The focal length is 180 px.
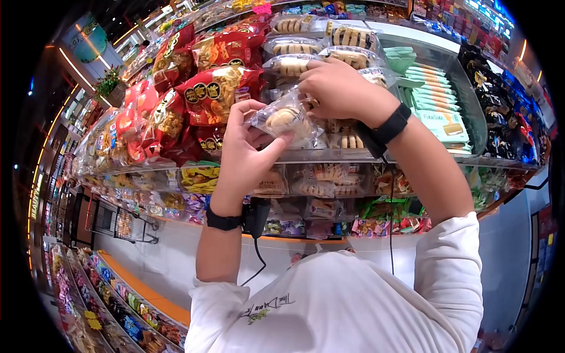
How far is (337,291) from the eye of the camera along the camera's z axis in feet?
0.838

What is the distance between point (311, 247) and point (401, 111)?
55.96 inches

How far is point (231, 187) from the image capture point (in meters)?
0.235

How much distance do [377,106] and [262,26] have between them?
12.67 inches

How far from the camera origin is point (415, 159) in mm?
195

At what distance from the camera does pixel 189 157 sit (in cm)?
34.7

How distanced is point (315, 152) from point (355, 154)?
0.297ft

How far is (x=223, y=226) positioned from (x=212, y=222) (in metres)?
0.019

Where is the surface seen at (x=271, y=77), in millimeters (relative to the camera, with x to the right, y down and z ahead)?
(-40, -230, 358)

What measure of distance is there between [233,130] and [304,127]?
10.8cm

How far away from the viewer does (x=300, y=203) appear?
0.880 meters

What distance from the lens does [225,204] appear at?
24.4 centimetres

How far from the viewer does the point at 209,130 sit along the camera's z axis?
11.88 inches

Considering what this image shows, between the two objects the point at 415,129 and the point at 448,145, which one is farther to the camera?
the point at 448,145

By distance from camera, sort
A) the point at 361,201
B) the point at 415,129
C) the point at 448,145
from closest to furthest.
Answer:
the point at 415,129
the point at 448,145
the point at 361,201

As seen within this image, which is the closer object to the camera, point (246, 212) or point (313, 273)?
point (246, 212)

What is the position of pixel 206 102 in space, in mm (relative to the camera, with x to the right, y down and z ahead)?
(-133, -124, 251)

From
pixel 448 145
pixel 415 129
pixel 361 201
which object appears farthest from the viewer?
pixel 361 201

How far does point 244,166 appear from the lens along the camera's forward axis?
0.228 meters

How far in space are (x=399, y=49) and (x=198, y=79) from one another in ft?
1.338

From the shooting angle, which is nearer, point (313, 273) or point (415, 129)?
point (415, 129)

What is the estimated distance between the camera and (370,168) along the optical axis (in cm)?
49.8

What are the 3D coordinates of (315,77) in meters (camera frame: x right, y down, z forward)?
(0.039, -0.152, 0.235)
